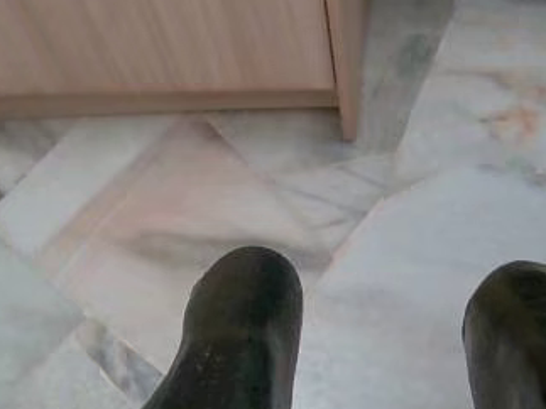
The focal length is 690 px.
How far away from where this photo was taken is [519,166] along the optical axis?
82.1cm

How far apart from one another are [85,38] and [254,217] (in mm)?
278

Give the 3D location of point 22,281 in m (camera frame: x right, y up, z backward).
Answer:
(-0.297, -0.093, -0.841)

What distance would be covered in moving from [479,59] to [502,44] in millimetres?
44

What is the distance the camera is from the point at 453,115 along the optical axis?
0.887m

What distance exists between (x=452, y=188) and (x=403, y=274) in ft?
0.443

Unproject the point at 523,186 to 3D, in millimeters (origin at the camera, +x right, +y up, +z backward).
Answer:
(299, 22, -803)

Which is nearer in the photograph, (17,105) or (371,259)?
(371,259)

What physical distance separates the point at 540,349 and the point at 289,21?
71.3cm

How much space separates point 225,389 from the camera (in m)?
0.066

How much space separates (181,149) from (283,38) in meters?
0.231

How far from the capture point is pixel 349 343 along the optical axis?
71.8cm

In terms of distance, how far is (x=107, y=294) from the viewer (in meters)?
0.810

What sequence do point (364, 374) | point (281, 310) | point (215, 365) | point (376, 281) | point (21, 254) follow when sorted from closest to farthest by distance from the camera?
1. point (215, 365)
2. point (281, 310)
3. point (364, 374)
4. point (376, 281)
5. point (21, 254)

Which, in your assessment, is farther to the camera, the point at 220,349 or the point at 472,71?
the point at 472,71

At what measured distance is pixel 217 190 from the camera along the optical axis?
2.879 ft

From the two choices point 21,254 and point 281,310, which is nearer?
point 281,310

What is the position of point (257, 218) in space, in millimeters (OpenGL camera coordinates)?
(-18, -19, -840)

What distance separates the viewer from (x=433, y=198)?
2.674 ft

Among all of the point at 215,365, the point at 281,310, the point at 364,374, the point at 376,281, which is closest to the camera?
the point at 215,365

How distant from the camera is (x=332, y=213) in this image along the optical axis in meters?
0.827

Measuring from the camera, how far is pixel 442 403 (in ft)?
2.163

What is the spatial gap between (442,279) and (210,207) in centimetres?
30.0
